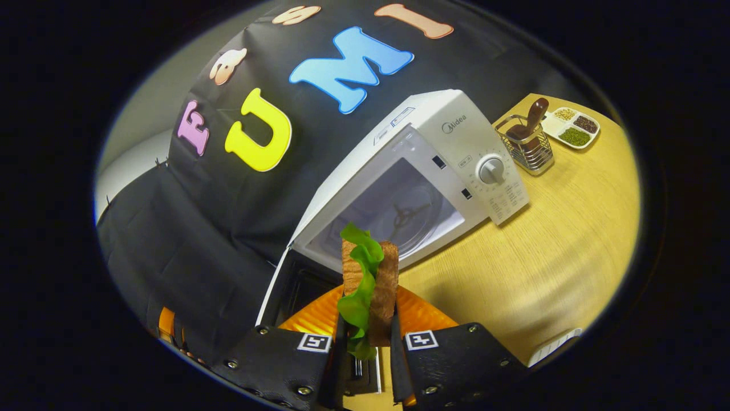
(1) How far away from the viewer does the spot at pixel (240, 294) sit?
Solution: 0.831 metres
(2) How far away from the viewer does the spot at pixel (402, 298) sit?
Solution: 0.112 metres
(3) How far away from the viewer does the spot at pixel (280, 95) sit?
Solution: 0.461 metres
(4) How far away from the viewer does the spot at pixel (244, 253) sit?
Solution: 0.769 metres
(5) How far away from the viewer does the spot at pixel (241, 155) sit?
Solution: 0.591 metres
